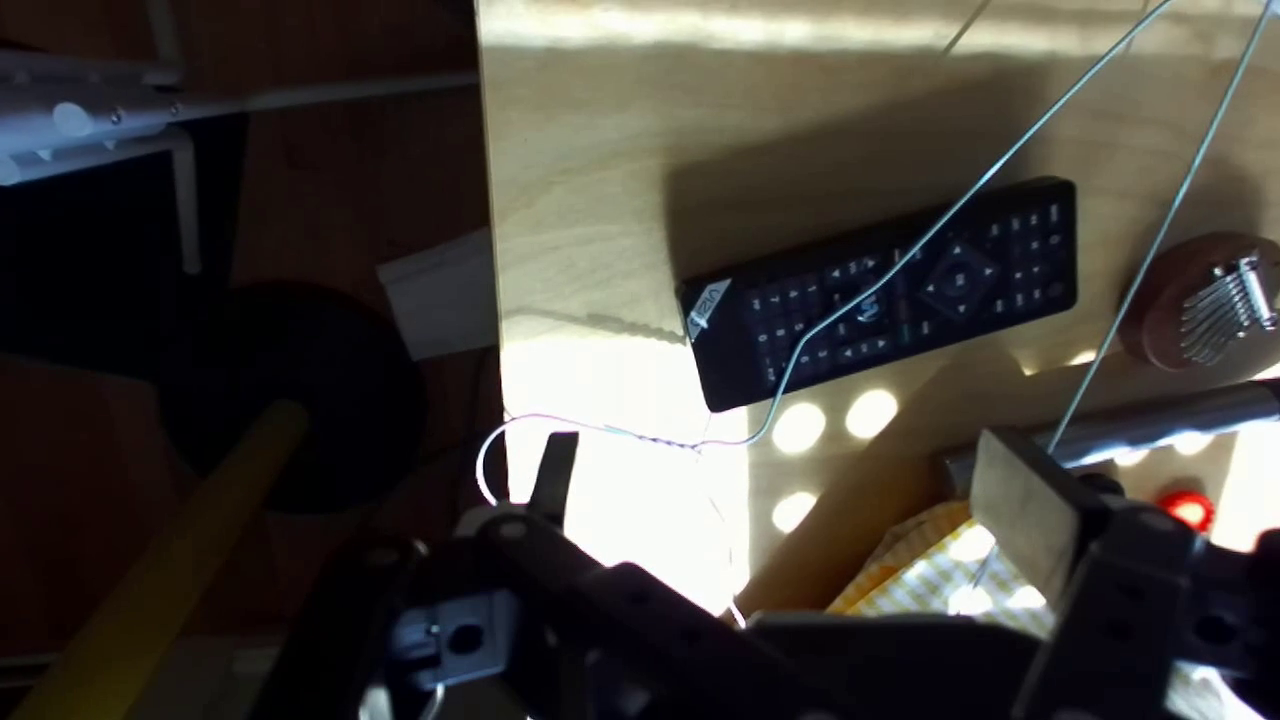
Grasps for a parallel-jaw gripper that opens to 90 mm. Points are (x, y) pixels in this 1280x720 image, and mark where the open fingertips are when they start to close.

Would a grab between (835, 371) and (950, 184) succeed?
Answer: No

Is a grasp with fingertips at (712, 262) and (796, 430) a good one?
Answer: No

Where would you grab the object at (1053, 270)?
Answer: [[869, 191], [934, 354]]

